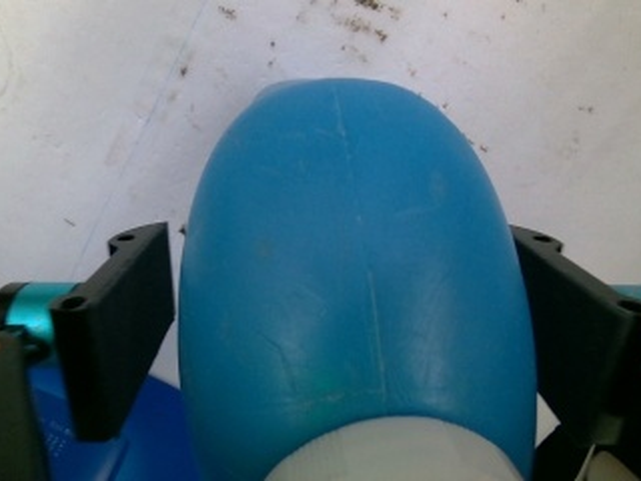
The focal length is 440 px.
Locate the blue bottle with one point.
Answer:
(355, 281)

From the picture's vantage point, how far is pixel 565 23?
8.01 inches

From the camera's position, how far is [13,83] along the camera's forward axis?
0.606 ft

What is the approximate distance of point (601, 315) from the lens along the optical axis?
0.075m

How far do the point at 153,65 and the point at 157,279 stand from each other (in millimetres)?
133

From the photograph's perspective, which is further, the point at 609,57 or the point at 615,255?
the point at 615,255

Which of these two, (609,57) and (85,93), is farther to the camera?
(609,57)

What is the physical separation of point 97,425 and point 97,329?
0.058 feet

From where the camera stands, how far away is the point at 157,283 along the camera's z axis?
95 mm

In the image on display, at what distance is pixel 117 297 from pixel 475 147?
18.8 cm

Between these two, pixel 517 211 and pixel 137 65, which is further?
pixel 517 211

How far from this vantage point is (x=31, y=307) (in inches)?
2.86

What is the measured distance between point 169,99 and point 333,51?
77 mm

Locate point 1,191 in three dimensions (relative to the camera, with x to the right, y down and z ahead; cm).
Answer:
(-15.5, -2.4, 19.9)

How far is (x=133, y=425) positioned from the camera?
0.663ft

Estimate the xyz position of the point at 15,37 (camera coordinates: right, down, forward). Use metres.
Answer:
(-0.133, -0.089, 0.179)

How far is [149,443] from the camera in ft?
0.655

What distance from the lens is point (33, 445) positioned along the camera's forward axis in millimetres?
47
